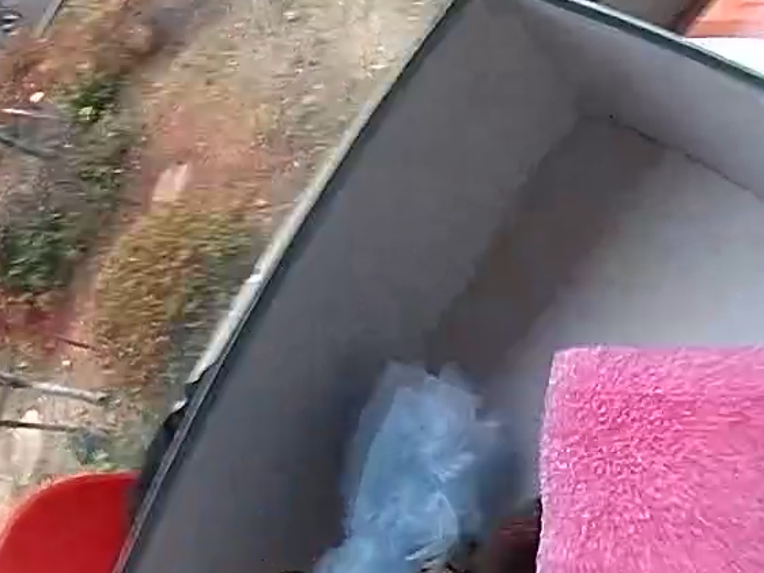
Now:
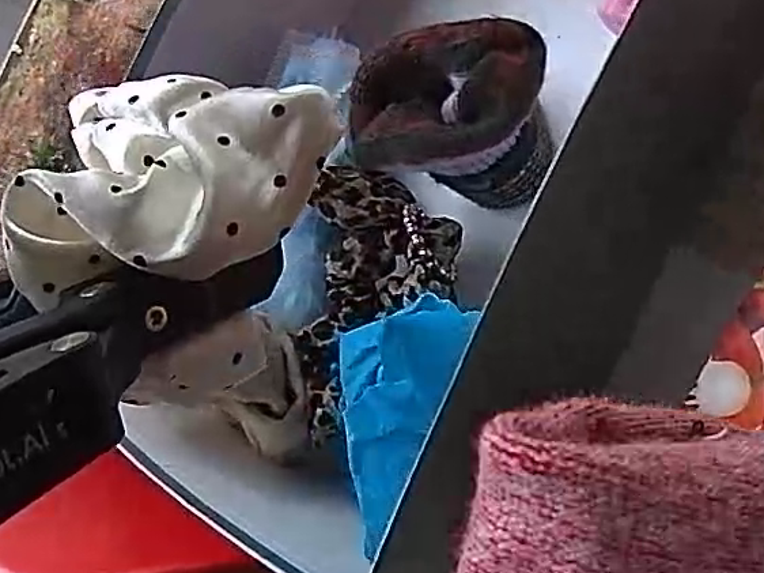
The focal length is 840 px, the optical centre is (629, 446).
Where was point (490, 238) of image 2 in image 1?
out of view
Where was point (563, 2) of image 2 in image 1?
hidden
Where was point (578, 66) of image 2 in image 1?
hidden
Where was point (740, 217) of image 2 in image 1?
out of view
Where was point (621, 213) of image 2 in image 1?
out of view
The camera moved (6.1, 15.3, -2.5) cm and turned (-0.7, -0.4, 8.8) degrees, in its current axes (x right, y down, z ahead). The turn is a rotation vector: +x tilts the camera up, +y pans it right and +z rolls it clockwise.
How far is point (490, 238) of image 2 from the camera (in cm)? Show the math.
In image 1: out of view, so can't triangulate
Depth ≈ 31.3 cm
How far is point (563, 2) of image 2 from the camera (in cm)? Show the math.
In image 1: hidden, so can't triangulate
Depth ≈ 30.8 cm
